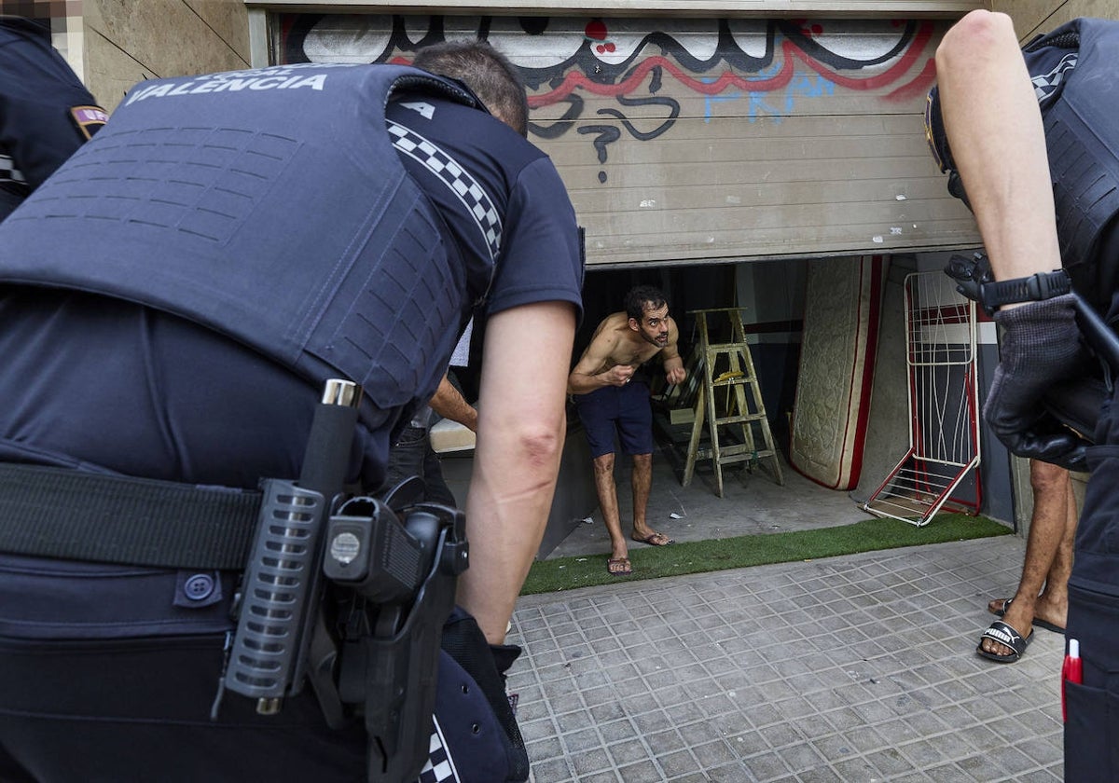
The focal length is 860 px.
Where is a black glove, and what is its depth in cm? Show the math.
Pixel: (1033, 377)
Edge pixels: (1035, 458), (1040, 301)
Size in the image = sqrt((1040 - 1035)^2 + (458 - 301)^2) = 157 px
Physical size ≈ 15.1 cm
Depth = focal length * physical size / size in the image = 860 * 15.1 / 157 = 82.7 cm
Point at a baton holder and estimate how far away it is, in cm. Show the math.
Pixel: (276, 593)
Edge pixels: (256, 698), (295, 483)
Size in the image = sqrt((295 - 256)^2 + (698 - 483)^2) = 219 px
Physical size ≈ 14.9 cm
Depth = focal length * physical size / size in the image = 860 * 14.9 / 219 = 58.5 cm
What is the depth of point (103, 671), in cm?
60.2
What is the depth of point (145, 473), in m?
0.615
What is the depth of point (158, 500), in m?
0.596
